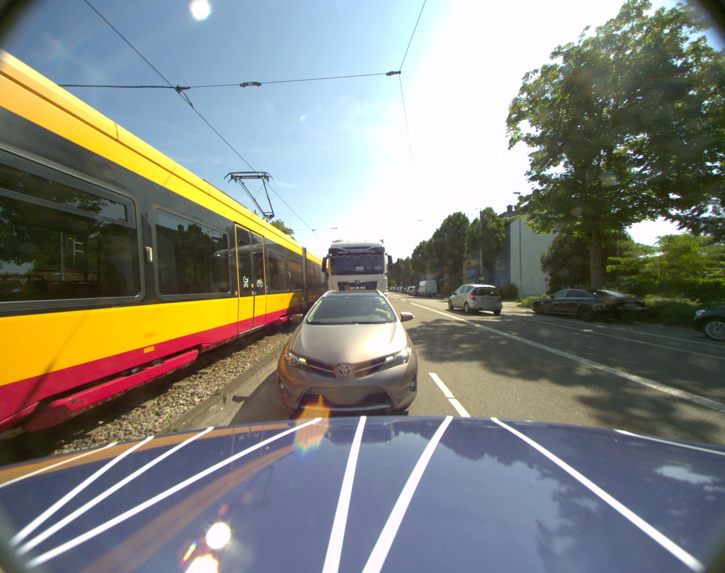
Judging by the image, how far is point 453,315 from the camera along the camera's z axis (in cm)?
1364

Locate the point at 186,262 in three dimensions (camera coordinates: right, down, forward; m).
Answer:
(-2.99, -0.44, 4.27)

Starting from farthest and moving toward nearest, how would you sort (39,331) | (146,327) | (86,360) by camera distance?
(146,327), (86,360), (39,331)

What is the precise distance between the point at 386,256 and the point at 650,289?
15.9 meters

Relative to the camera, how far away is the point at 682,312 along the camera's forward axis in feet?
33.3

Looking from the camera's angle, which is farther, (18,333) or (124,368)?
(124,368)

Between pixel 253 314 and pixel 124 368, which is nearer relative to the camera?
pixel 124 368

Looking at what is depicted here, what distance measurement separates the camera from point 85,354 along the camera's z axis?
8.14 ft

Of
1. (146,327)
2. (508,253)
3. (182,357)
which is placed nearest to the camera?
(146,327)

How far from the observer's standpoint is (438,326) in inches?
389

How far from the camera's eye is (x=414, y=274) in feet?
233

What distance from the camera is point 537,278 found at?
1217 inches

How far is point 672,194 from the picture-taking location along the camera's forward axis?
12142 mm

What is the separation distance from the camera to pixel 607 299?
1058 cm

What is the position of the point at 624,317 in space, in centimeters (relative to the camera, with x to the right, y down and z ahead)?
(1033, 113, 1009)

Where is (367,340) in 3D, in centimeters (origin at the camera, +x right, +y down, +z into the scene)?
(5, 70, 349)

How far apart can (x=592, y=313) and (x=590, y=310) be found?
131 millimetres

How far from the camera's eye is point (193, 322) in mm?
4026

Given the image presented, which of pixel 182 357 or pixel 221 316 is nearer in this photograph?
pixel 182 357

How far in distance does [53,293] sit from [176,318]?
8.34ft

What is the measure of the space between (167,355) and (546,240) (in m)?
37.5

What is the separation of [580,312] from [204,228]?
14452 millimetres

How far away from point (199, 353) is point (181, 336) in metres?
0.55
